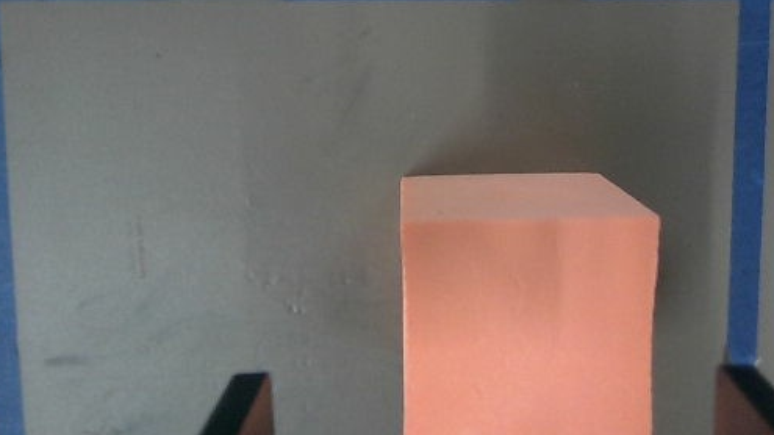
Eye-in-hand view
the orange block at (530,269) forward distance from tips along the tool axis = 0.012 meters
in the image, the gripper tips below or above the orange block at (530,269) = below
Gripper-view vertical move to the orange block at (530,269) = up
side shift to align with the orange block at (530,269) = right by 0.010 meters
